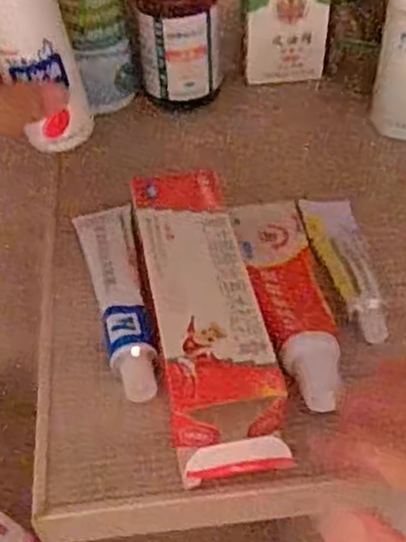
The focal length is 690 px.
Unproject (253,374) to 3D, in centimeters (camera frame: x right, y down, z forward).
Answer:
(1.8, 3.6, 24.3)

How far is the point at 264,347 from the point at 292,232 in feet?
0.31

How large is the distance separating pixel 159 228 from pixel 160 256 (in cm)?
1.7

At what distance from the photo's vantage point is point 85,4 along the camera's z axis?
378 mm

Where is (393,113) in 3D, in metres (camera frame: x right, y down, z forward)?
(0.101, -0.083, 0.377)

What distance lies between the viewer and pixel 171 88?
16.02 inches

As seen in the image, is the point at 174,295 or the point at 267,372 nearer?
the point at 267,372

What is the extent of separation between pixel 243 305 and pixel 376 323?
5.5 centimetres

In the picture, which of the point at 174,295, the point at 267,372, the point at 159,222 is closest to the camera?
the point at 267,372

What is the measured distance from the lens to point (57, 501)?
0.762ft

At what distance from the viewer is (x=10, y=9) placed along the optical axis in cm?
30.6

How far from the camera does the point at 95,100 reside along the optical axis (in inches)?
15.96

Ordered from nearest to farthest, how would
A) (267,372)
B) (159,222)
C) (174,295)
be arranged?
(267,372) → (174,295) → (159,222)

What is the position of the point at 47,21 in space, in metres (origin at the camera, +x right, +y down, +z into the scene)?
(-0.070, -0.112, 0.318)

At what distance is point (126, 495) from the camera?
0.23 meters

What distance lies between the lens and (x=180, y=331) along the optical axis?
0.26m

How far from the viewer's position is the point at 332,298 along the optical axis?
0.29m

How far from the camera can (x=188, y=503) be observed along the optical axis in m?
0.23

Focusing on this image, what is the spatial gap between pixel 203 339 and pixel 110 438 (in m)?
0.05

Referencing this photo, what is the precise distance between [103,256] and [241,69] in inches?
7.21

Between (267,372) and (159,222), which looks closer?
(267,372)

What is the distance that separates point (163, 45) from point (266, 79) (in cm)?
7.5
